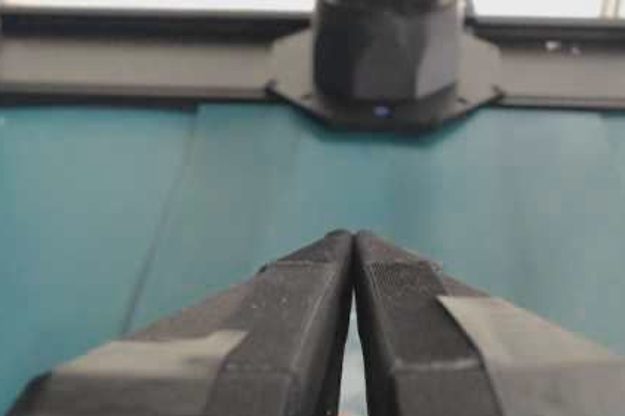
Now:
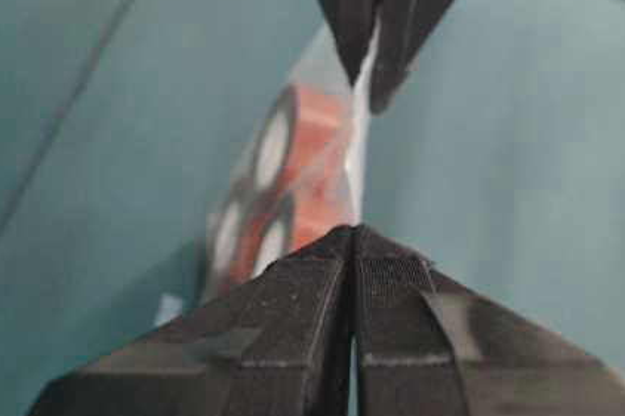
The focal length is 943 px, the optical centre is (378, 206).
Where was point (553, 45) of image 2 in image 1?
[535, 170]
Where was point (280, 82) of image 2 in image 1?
hidden
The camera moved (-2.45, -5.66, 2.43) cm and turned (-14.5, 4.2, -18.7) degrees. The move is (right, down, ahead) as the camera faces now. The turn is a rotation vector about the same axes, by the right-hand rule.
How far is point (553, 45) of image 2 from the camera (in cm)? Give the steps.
Same point in image 1: (535, 170)
Lens distortion: small
Without the rotation = (535, 170) rotated by (14.5, -4.2, 18.7) degrees = (513, -27)
Disparity in y = -27 - 45 = -72 px
Pixels from centre = -27 - 206 = -233 px
Depth = (focal length * move down - pixels from centre * move ahead) / disparity = (943 * (-5.66) - (-233) * 2.43) / (-72) = (-5337.38 - (-566.19)) / (-72) = -4771.19 / (-72) = 66.3 cm
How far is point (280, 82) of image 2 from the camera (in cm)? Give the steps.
Same point in image 1: hidden, so can't triangulate
Depth by eye: about 55.0 cm
